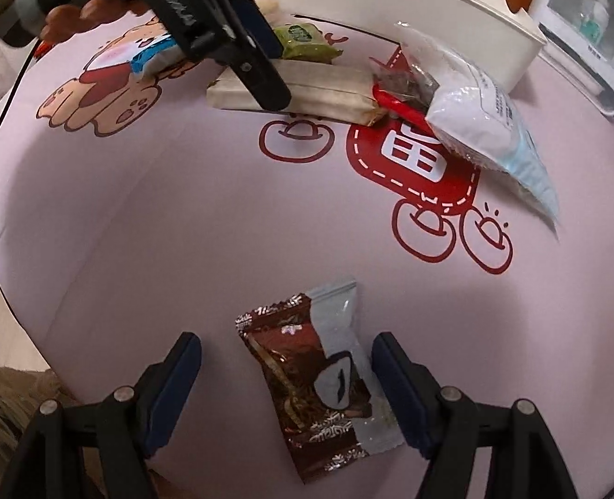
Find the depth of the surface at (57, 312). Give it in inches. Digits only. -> 4.6
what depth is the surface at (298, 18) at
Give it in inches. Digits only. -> 9.5
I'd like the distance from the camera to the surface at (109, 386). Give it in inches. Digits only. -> 4.2
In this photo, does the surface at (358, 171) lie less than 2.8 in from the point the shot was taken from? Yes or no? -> no
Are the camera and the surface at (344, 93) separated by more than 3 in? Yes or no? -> yes
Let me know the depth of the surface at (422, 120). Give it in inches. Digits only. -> 6.4
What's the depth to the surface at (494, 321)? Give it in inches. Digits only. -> 5.1
